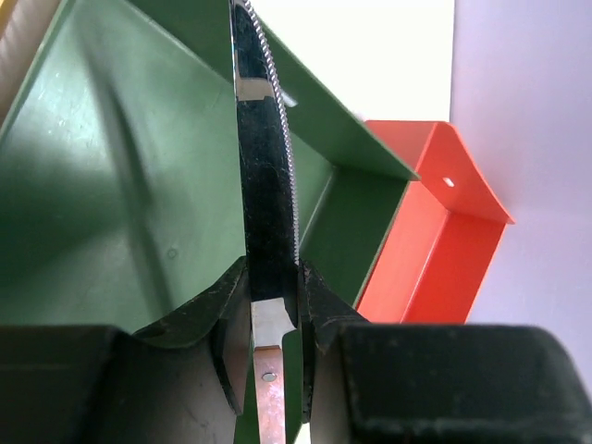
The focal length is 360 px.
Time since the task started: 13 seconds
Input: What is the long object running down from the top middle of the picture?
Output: It is a knife with a serrated edge.
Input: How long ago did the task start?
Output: The task started 13 seconds ago.
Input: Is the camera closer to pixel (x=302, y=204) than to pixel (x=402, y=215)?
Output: Yes
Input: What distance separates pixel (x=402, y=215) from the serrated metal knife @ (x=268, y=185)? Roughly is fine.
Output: 24 centimeters
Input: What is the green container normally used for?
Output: Holding or storing things
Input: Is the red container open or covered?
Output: The red container is open.
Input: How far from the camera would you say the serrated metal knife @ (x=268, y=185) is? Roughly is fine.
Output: 12 centimeters
